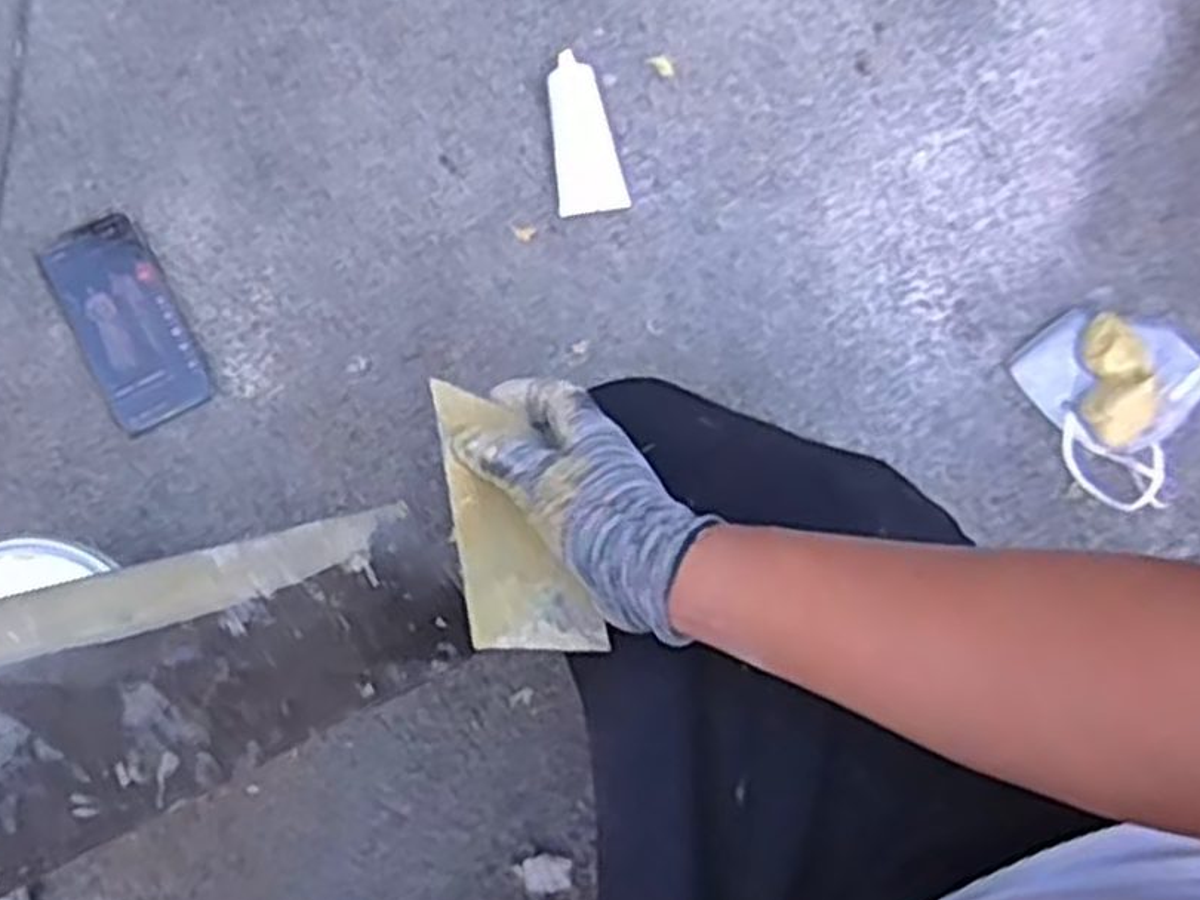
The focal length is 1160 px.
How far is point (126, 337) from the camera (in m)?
0.845
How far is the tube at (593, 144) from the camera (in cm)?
88.7
